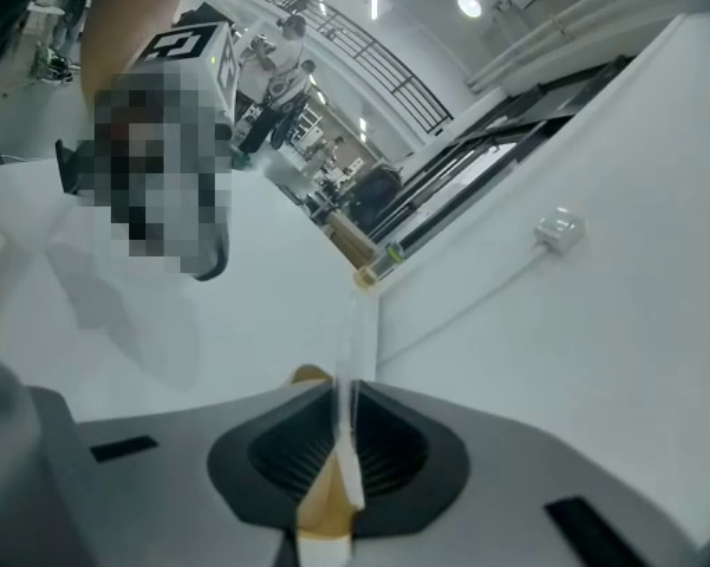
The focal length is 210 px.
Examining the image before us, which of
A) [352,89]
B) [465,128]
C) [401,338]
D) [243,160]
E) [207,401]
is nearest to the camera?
[207,401]

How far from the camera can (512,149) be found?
1.339 m

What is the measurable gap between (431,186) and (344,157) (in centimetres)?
354.5

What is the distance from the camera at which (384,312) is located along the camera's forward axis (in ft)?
2.234

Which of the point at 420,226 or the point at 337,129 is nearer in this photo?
the point at 420,226

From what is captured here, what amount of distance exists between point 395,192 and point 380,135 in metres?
2.885

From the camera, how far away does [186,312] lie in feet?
0.665

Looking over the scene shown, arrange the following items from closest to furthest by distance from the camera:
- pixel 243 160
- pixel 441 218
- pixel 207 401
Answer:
pixel 207 401, pixel 441 218, pixel 243 160

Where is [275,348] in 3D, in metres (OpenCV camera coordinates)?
(-0.115, 0.095, 0.284)

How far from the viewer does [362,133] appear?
15.498ft

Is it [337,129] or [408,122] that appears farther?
[337,129]

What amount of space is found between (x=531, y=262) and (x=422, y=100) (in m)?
5.759

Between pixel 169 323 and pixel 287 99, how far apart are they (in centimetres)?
244.3

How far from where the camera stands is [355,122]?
4.621m

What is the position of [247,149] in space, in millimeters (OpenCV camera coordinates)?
(-1549, -1948, 2472)

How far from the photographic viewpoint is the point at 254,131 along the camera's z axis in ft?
7.420

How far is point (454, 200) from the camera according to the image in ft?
5.303

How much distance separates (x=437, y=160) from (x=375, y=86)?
246.9 centimetres

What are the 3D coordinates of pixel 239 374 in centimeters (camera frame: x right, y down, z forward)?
(-13.6, 11.0, 21.8)

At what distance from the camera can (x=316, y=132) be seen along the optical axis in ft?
15.671

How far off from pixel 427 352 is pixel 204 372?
422 mm

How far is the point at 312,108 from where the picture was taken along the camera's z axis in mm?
4487
